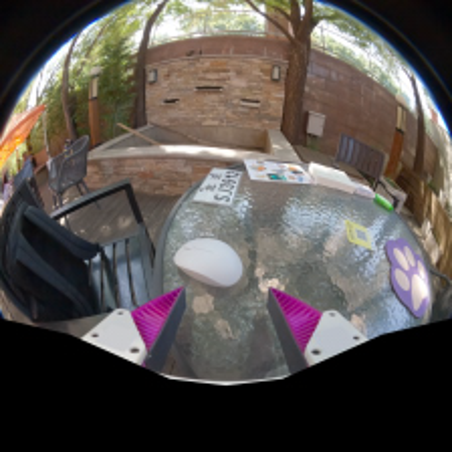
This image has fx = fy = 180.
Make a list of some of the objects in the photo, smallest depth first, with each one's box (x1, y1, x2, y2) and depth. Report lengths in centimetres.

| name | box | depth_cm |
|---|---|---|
| white computer mouse | [174, 238, 242, 287] | 21.6 |
| yellow square frame | [345, 220, 373, 250] | 33.9 |
| white box | [309, 163, 357, 194] | 48.0 |
| sticker sheet | [244, 159, 313, 184] | 52.0 |
| black metal chair | [333, 133, 385, 192] | 106.3 |
| white electrical box | [307, 111, 325, 137] | 251.6 |

